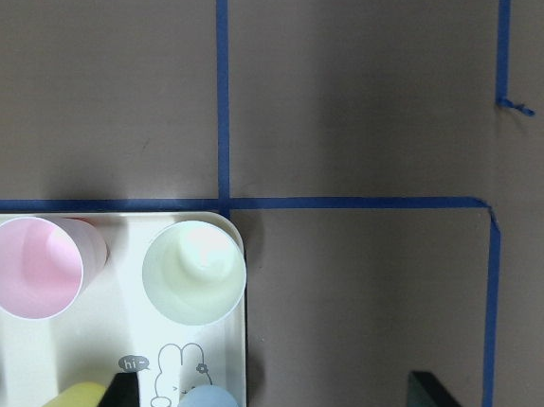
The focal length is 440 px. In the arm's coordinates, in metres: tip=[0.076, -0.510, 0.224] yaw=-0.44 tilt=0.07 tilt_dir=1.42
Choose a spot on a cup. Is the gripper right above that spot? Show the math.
Cup: at (39, 263)
Where the gripper would land: (264, 274)
Error right in the picture: about -0.189 m
Error up in the picture: about 0.017 m
Picture right, in the arm's axes = (cos(yaw), sin(yaw)) = (cos(-0.44), sin(-0.44)) = (0.905, -0.426)
Picture up, in the arm's axes = (-sin(yaw), cos(yaw)) = (0.426, 0.905)
Move = error right * picture right + error up * picture up = -0.189 * (0.905, -0.426) + 0.017 * (0.426, 0.905) = (-0.164, 0.096) m
Target = tip + move = (0.076, -0.510) + (-0.164, 0.096) = (-0.088, -0.414) m
Distance to move = sqrt((-0.164)^2 + 0.096^2) = 0.190 m
Lined up (within 0.02 m)? 0.190 >= 0.02, so no
